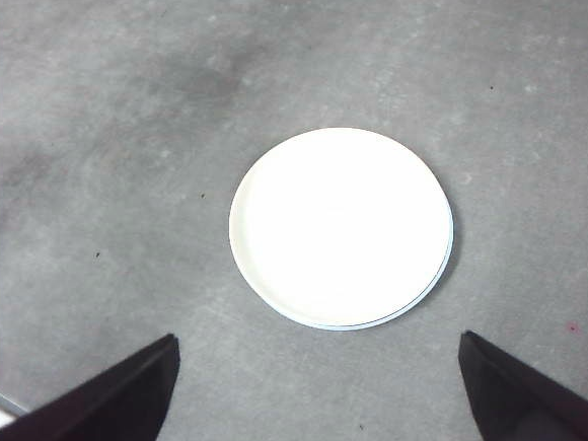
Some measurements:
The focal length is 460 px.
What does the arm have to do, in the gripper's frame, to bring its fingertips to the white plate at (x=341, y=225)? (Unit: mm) 21 mm to the right, 79 mm down, 319 mm forward
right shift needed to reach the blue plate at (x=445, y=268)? Yes
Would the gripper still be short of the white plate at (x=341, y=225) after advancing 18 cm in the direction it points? Yes
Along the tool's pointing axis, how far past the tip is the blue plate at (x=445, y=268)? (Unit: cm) ~27.8 cm
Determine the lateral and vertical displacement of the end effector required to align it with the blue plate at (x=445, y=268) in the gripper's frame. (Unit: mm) 116 mm to the right, 106 mm down
